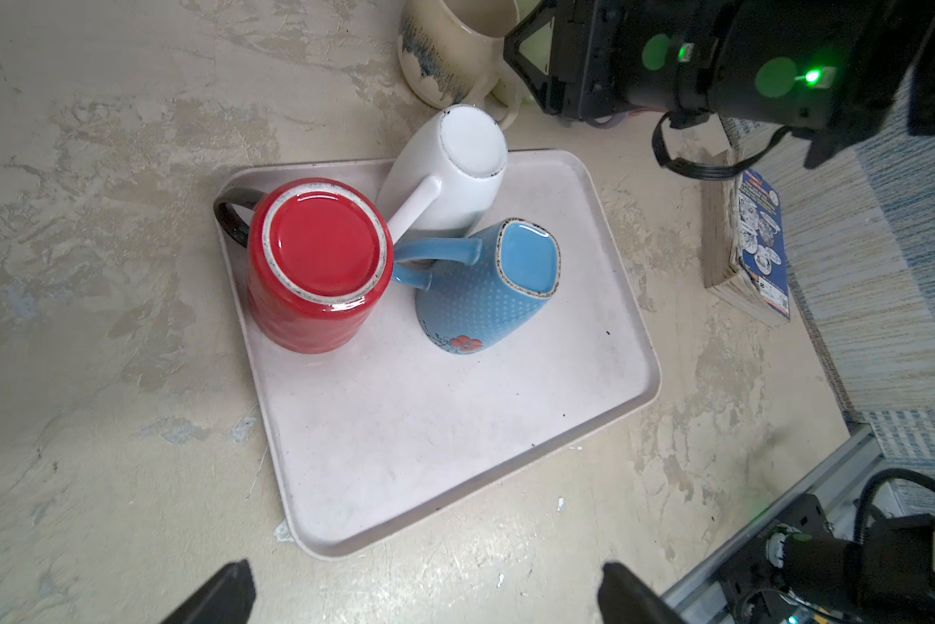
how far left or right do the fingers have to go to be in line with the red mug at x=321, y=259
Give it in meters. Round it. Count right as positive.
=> -0.06
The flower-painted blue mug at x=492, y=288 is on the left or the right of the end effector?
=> right
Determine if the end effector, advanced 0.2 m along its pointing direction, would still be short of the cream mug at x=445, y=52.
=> yes
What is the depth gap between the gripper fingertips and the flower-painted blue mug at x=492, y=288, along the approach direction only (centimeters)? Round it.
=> 17
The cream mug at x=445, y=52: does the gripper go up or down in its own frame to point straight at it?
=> up
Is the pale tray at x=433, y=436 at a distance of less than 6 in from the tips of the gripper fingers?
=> no
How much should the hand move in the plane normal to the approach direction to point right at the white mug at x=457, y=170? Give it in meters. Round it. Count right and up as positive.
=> 0.02, 0.06
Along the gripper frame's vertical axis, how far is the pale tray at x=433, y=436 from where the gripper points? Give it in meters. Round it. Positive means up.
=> -0.12
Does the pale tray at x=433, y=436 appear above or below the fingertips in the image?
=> above
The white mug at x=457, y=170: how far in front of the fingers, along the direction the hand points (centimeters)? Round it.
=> 19
